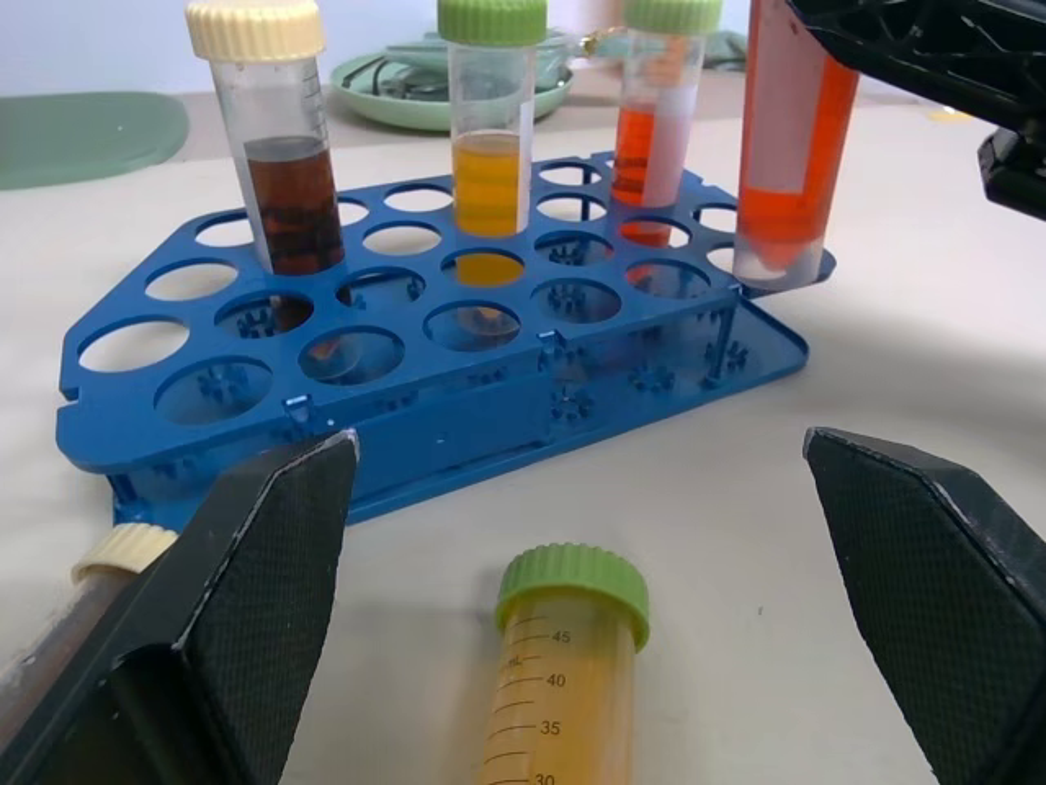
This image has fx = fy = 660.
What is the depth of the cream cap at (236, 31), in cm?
17.0
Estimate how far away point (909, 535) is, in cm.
7.6
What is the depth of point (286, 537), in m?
0.075
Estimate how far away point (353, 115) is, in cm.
50.2
